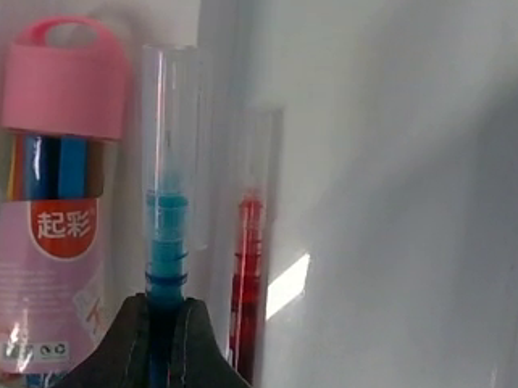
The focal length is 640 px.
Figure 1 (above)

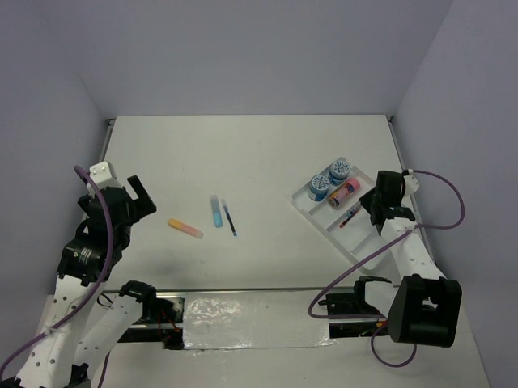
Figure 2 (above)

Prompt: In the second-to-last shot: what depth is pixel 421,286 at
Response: Around 8.4 inches.

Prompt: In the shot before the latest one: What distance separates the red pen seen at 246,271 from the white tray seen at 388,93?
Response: Just about 3.0 inches.

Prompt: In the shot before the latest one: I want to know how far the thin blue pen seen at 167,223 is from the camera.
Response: About 5.3 inches.

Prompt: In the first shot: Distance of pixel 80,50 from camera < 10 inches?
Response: Yes

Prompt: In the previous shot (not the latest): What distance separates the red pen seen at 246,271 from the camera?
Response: The camera is 8.7 inches from the red pen seen at 246,271.

